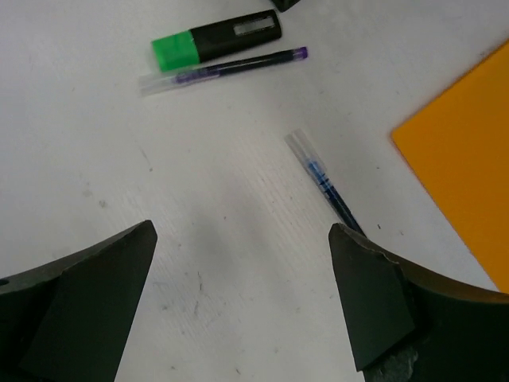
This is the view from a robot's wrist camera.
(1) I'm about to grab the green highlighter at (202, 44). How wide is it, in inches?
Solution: roughly 1.0 inches
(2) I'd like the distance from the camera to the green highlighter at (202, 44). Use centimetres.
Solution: 24.5 centimetres from the camera.
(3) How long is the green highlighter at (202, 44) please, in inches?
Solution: It's about 4.1 inches long.
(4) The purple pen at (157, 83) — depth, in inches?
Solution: Roughly 10.1 inches from the viewpoint.
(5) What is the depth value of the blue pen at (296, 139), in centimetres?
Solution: Approximately 26.4 centimetres.
